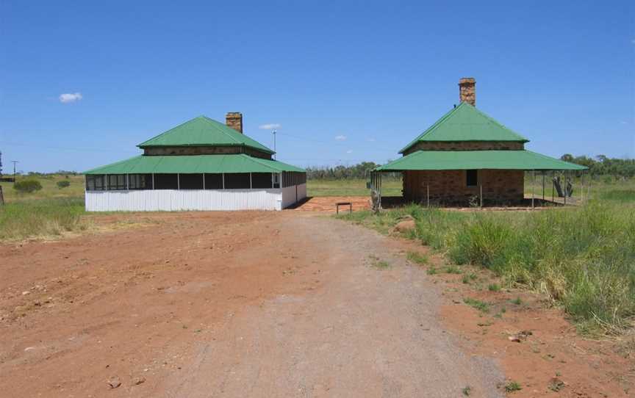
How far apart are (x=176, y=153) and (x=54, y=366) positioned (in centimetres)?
2757

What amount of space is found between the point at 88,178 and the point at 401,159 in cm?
1801

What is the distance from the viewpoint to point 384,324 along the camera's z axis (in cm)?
662

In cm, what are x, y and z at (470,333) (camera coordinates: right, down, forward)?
(184, 161, 626)

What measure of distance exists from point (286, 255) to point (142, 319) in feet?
18.9

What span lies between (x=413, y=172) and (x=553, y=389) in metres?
25.2

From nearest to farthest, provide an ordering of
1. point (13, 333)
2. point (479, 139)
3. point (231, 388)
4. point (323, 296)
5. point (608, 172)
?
point (231, 388) → point (13, 333) → point (323, 296) → point (479, 139) → point (608, 172)

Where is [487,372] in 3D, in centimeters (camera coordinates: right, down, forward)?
(162, 166, 496)

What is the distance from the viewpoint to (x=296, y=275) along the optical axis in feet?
33.3

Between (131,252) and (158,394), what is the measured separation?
9.75 meters

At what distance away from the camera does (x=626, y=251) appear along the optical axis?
834 centimetres

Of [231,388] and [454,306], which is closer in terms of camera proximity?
[231,388]

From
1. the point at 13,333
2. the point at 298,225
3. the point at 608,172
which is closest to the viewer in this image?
the point at 13,333

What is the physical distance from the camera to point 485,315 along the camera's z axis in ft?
23.0

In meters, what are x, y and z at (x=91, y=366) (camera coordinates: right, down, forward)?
(-2.27, 1.69, 5.23)

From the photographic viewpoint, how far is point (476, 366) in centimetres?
514

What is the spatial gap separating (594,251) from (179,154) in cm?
2695

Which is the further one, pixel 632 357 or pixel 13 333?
pixel 13 333

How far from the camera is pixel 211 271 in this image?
10.7 meters

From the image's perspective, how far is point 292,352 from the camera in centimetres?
559

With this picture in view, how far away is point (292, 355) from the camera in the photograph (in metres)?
5.47

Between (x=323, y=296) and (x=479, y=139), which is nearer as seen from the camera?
(x=323, y=296)

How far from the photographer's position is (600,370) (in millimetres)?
4938
